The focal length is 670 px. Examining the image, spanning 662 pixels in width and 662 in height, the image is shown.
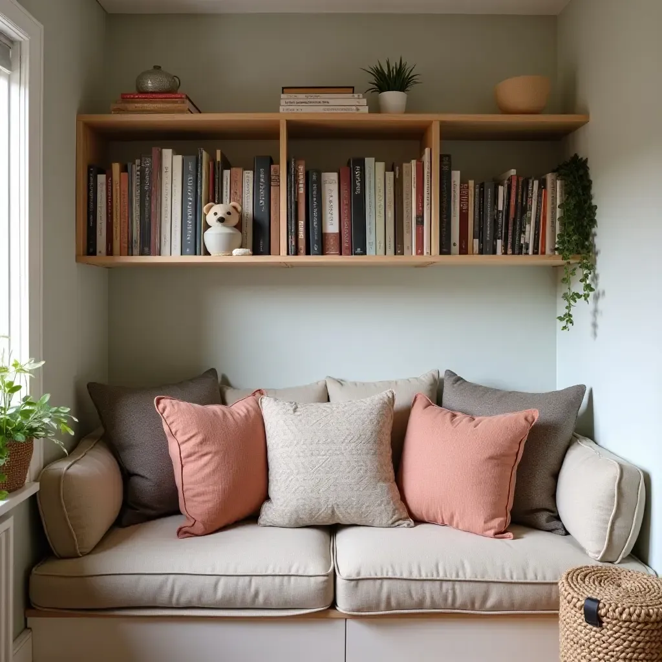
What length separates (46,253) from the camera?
7.22 feet

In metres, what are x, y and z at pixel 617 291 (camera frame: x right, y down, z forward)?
(0.99, -0.13, 2.30)

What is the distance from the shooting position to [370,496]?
225 centimetres

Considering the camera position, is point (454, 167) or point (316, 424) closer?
point (316, 424)

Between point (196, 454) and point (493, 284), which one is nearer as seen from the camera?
point (196, 454)

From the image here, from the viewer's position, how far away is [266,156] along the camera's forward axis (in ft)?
8.71

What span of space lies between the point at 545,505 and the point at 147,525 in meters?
1.38

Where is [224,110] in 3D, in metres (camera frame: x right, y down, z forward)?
(-0.45, -0.92, 2.77)

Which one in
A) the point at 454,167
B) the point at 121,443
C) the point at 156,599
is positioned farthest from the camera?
the point at 454,167

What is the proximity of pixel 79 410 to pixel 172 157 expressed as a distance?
1021mm

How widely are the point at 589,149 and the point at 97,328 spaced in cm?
204

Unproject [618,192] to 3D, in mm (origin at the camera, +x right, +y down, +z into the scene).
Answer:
(987, -474, 2289)

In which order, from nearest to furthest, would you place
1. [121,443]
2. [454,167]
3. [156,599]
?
[156,599] < [121,443] < [454,167]

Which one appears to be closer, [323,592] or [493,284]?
[323,592]

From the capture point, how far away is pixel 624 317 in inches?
88.1

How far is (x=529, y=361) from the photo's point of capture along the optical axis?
2830 millimetres

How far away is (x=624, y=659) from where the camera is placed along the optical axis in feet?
5.64

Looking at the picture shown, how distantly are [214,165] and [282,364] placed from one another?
2.81 ft

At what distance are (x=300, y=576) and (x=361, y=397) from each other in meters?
0.82

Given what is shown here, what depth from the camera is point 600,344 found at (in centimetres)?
241

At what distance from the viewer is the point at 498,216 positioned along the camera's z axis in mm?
2584

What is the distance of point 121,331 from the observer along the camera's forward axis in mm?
2805

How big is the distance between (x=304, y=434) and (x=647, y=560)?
116 cm
